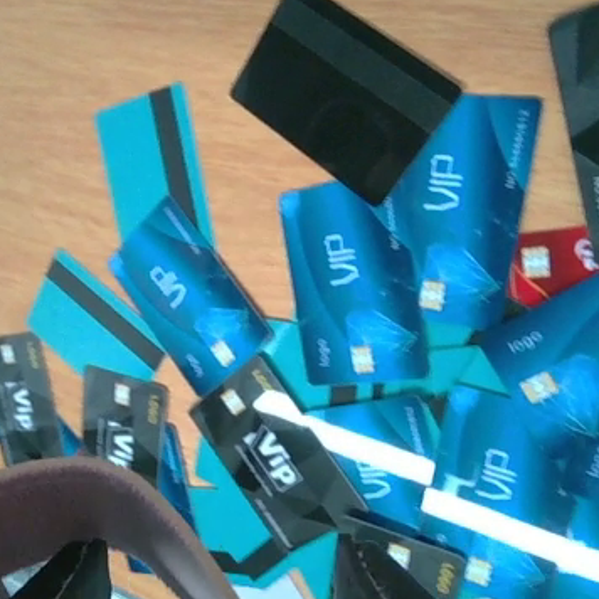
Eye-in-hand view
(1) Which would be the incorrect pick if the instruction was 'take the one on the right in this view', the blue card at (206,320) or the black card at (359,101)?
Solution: the blue card
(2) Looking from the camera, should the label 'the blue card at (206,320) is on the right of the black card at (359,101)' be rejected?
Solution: yes
